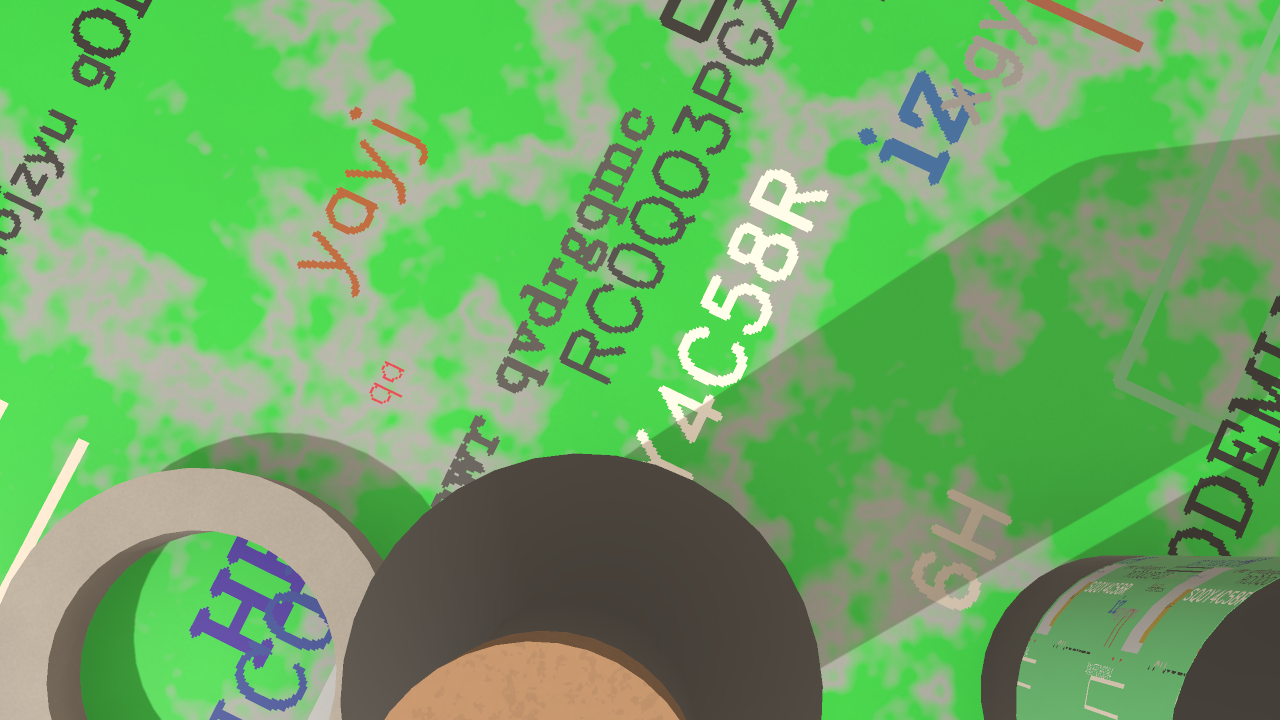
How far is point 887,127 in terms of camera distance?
0.442m

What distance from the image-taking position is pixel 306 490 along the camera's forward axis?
1.405ft

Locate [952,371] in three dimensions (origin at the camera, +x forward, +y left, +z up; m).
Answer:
(0.433, -0.089, -0.003)

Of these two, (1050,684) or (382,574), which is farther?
(1050,684)

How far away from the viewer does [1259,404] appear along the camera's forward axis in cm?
43.2

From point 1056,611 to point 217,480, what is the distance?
0.220m

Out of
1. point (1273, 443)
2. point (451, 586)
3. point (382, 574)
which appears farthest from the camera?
point (1273, 443)

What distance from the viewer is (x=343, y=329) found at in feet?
1.424

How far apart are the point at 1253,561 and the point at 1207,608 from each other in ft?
0.086

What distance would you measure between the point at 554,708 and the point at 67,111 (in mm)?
368

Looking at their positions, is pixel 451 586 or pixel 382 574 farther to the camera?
pixel 382 574

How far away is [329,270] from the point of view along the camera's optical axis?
1.431 ft

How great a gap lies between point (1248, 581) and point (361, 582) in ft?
0.726

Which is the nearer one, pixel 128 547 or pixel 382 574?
pixel 382 574

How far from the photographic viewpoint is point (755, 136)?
1.448 feet

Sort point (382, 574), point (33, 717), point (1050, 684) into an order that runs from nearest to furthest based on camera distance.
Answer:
point (382, 574) → point (1050, 684) → point (33, 717)

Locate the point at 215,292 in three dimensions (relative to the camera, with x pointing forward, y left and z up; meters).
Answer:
(0.435, 0.122, 0.019)

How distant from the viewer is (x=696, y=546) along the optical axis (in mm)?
221

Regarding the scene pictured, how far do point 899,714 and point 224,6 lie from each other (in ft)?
0.923

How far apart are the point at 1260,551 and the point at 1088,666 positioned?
0.124 metres

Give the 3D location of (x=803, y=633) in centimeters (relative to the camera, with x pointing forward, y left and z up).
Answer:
(23.6, -2.5, -4.2)

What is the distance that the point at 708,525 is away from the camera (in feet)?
0.755

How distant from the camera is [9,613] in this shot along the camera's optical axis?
0.400 m
